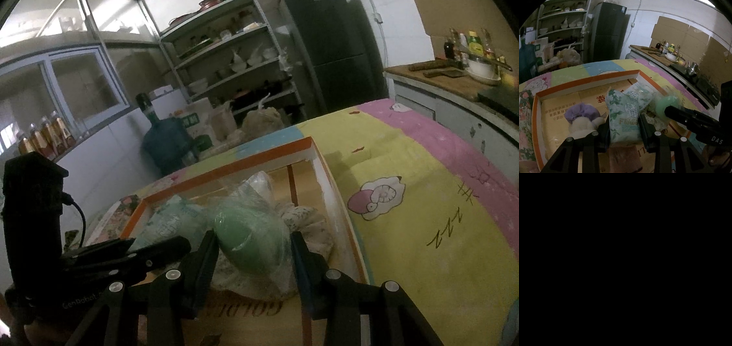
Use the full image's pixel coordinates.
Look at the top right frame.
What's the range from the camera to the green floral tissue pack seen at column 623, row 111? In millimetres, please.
Roughly 98 millimetres.

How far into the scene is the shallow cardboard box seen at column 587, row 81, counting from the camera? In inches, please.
Roughly 7.5 inches.

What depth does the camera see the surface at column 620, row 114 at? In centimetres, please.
Roughly 9.3 centimetres.

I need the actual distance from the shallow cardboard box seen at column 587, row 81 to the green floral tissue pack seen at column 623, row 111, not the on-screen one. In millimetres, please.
Roughly 133 millimetres.

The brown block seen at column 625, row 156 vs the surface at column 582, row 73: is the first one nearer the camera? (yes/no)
Yes.

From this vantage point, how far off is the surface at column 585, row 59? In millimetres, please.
Roughly 1770 millimetres.

